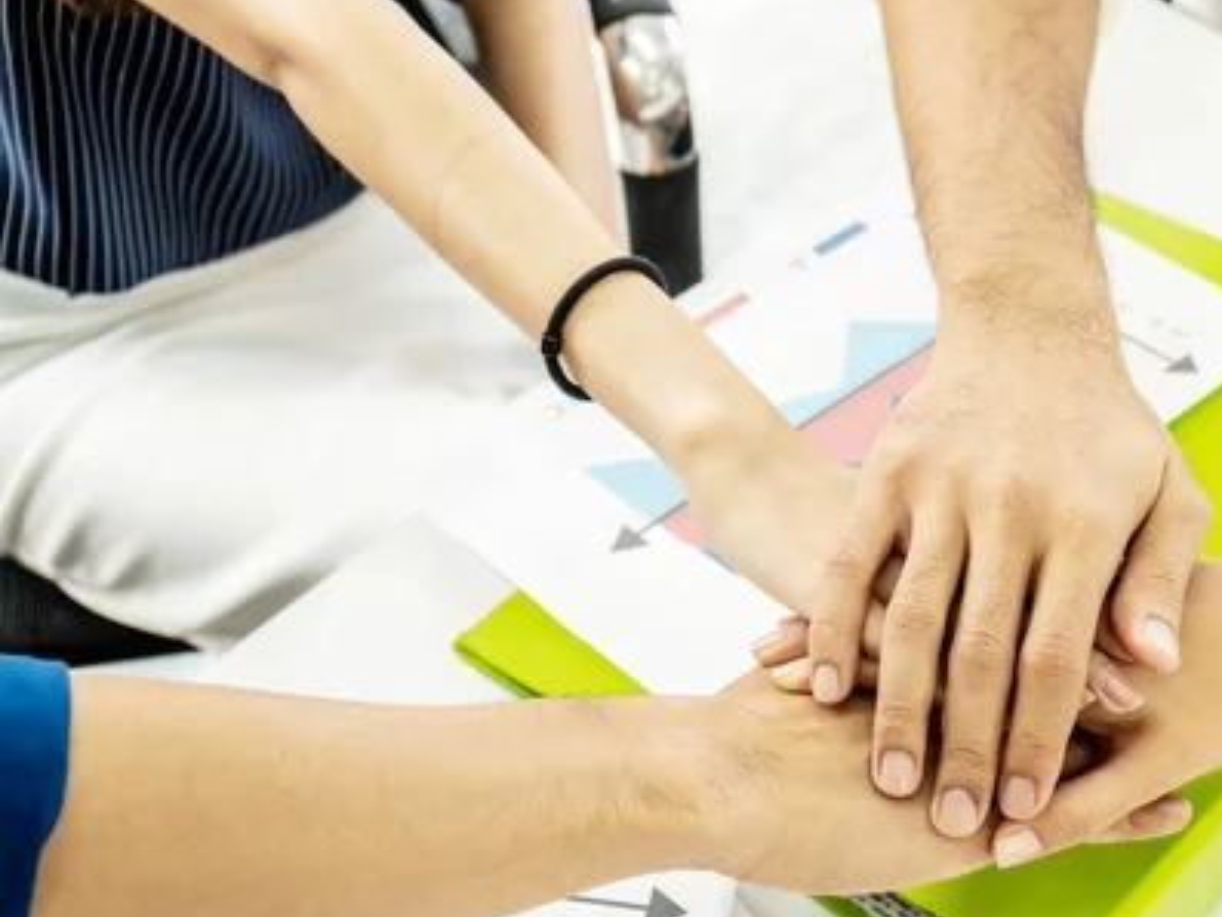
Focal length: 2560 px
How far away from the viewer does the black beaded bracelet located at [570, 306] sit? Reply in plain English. The z-distance from the camera to the black beaded bracelet located at [570, 306] is 0.943 m.
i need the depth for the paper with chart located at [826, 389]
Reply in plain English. The camera is separated from the paper with chart located at [826, 389] by 0.961 m.
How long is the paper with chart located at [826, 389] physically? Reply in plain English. The maximum extent of the paper with chart located at [826, 389] is roughly 0.277 m.
